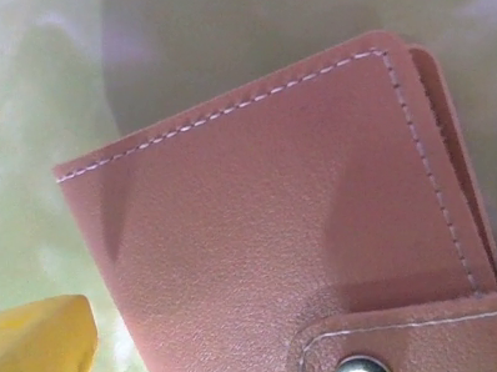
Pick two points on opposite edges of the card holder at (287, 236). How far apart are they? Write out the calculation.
True span ≈ 6.7 cm
Opposite edges: (144, 357), (482, 211)
Span in the image = sqrt((482 - 144)^2 + (357 - 211)^2) = 368 px
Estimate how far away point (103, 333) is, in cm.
12.2
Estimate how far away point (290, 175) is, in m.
0.08
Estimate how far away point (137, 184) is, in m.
0.09
